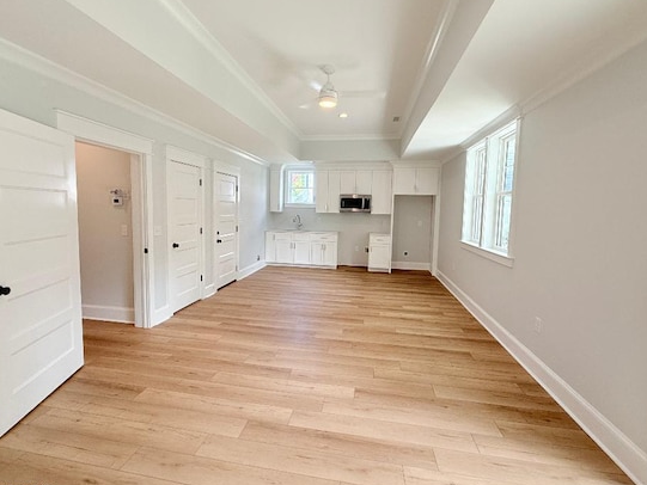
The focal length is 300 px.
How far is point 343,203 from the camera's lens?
6.84m

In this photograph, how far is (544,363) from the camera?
2.51 metres

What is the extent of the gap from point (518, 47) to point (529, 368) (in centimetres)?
256

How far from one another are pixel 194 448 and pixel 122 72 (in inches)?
104

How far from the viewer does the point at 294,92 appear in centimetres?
376

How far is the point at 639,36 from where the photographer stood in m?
1.63

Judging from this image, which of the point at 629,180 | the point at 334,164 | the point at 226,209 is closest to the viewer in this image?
the point at 629,180

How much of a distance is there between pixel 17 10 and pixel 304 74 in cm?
234

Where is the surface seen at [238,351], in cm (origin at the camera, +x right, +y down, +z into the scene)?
(-84, 106, 294)

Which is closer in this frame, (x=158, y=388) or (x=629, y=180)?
(x=629, y=180)

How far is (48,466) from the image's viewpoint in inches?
63.5

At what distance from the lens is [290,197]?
24.7 feet

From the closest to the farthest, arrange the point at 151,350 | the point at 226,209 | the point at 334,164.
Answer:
the point at 151,350
the point at 226,209
the point at 334,164

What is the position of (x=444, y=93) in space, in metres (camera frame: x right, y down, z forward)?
(1.06, -1.32, 2.60)

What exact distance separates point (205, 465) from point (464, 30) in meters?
2.99

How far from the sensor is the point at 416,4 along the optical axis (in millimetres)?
2103

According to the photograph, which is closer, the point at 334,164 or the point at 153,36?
the point at 153,36

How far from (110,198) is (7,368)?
2155 millimetres

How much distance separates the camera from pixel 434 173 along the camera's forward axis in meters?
6.33

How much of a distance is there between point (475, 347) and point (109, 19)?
3974 millimetres

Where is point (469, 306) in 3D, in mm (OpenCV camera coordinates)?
(2066, 896, 4332)

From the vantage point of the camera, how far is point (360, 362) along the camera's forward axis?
9.22ft
